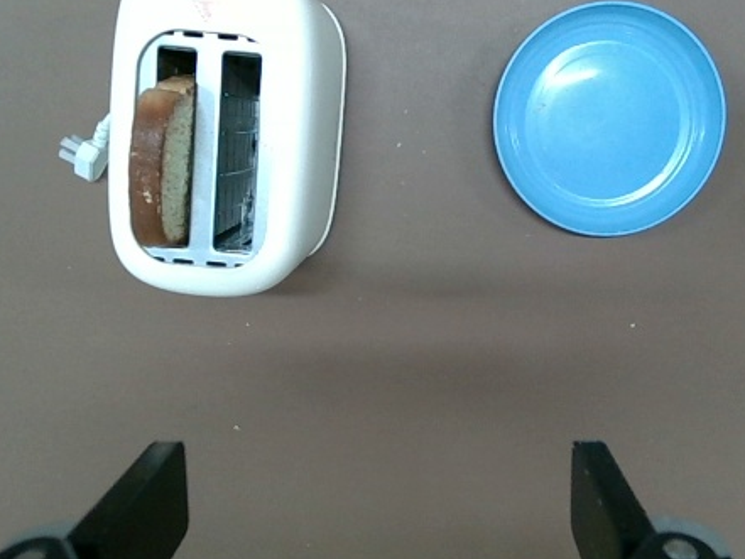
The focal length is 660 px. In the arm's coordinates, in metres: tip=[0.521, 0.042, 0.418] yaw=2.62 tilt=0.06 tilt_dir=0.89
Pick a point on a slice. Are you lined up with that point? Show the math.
Slice: pixel (164, 125)
Going straight down, the gripper lands at: (416, 206)
Error right in the image ≈ -0.139 m
Error up in the image ≈ 0.078 m
Image right, in the arm's axes = (cos(yaw), sin(yaw)) = (cos(2.62), sin(2.62)) = (-0.867, 0.498)
Image up, in the arm's axes = (-sin(yaw), cos(yaw)) = (-0.498, -0.867)
Move = error right × image right + error up × image up = -0.139 × (-0.867, 0.498) + 0.078 × (-0.498, -0.867) = (0.082, -0.137) m
Goal = tip + move = (0.521, 0.042) + (0.082, -0.137) = (0.603, -0.095) m
Length of the move = √(0.082² + (-0.137)²) = 0.160 m
Lined up (within 0.02 m)? 0.160 ≥ 0.02, so no
